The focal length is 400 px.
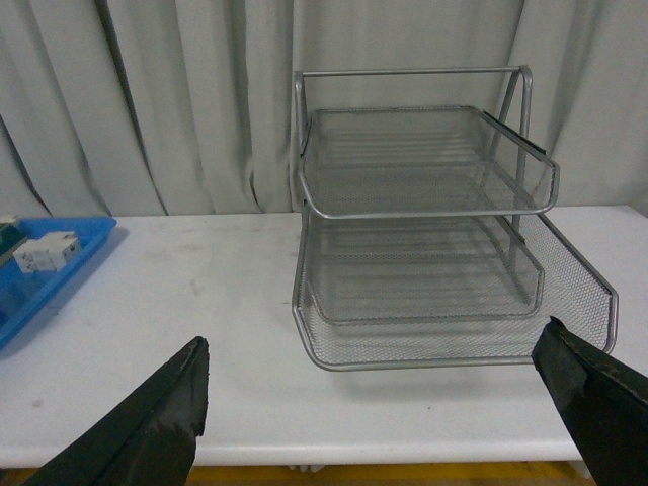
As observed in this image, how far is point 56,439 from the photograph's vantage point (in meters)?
0.37

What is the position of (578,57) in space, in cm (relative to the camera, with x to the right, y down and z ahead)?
(37.9, -28.4, 59.5)

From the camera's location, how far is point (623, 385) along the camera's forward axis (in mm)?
74

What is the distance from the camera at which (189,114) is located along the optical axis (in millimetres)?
644

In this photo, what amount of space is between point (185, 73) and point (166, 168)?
0.17 m

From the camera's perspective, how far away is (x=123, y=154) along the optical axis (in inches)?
26.56

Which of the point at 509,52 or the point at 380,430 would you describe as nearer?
the point at 380,430

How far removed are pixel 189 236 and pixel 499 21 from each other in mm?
584

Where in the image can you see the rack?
(425, 204)

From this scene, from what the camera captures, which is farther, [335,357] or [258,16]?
[258,16]

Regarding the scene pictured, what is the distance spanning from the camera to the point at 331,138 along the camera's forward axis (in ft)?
2.24

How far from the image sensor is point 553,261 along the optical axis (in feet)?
1.34

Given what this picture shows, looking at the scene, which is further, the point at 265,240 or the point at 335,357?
the point at 265,240

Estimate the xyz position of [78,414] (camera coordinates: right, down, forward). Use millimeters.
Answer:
(-244, 166, 396)

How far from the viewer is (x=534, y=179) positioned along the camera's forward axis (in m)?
0.45

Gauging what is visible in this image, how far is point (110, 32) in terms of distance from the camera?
1.910 ft

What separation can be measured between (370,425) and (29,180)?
73.4cm

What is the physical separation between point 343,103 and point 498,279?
363mm
